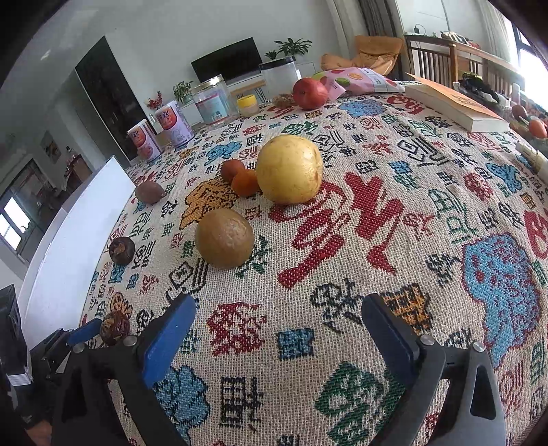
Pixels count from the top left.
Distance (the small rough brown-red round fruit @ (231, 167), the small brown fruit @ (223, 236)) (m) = 0.125
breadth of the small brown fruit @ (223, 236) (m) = 0.047
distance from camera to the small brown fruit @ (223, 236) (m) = 0.149
